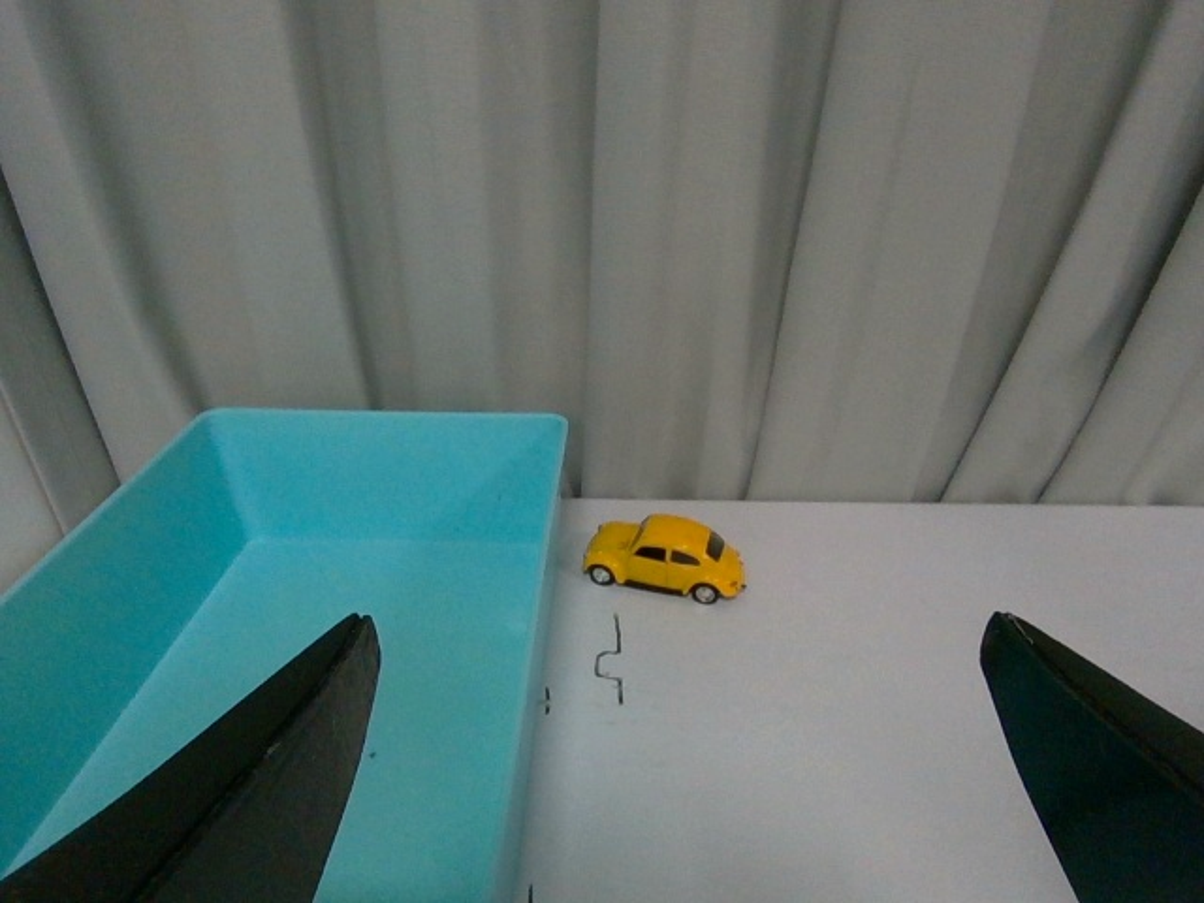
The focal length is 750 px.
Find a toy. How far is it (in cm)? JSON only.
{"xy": [666, 554], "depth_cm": 47.3}
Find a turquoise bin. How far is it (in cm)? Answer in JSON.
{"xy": [273, 525], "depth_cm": 53.6}
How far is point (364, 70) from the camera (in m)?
0.432
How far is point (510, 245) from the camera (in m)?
0.480
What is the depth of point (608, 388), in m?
0.533
